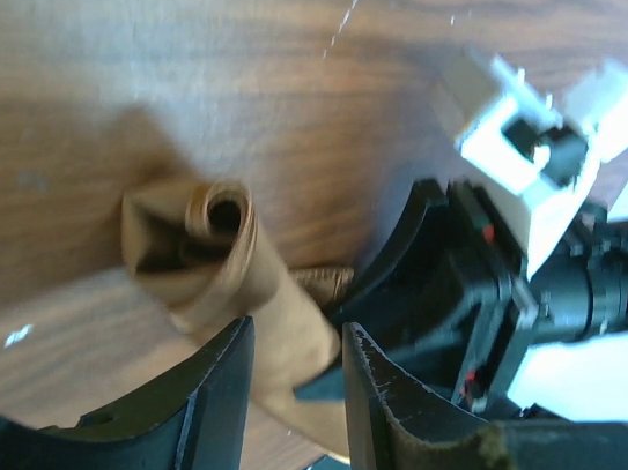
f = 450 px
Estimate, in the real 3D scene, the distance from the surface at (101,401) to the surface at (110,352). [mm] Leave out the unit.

26

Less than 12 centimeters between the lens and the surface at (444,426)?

Yes

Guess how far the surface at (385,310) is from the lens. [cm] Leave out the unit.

22.0

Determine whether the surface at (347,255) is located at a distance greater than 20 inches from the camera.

No

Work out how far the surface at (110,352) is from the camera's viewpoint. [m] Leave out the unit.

0.172

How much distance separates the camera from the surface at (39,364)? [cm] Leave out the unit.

15.5

